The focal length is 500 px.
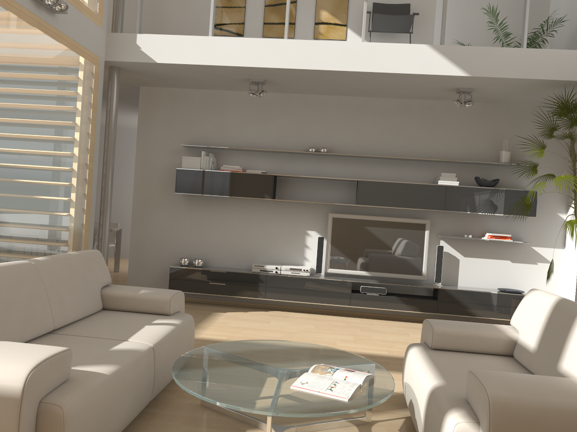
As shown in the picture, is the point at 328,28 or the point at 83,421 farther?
the point at 328,28

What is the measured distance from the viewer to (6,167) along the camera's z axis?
12.7ft

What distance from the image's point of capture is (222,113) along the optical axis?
249 inches

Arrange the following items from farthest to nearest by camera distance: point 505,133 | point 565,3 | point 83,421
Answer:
point 565,3 → point 505,133 → point 83,421

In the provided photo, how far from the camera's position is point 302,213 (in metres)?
6.24

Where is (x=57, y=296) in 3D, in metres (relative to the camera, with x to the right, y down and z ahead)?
(-1.41, 0.49, 3.05)

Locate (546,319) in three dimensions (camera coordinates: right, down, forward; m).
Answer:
(1.45, 0.59, 2.81)

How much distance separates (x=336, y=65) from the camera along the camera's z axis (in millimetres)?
5099

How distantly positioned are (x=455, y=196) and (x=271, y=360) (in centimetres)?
370

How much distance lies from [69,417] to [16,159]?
2672mm

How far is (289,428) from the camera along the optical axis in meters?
2.76

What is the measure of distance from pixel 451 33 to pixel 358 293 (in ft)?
13.2

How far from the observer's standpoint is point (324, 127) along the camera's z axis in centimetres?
621

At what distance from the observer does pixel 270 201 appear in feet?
20.6

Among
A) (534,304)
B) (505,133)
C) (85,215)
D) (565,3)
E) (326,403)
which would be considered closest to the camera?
(326,403)

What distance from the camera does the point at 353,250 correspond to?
610 centimetres

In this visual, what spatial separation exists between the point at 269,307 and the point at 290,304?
26 cm

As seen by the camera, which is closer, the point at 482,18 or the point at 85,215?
the point at 85,215

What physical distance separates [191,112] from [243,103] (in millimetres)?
675

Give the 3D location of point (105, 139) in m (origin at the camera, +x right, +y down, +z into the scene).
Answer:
(-2.02, -0.84, 5.53)

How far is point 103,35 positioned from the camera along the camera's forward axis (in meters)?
5.26

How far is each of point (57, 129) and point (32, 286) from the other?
2153 mm
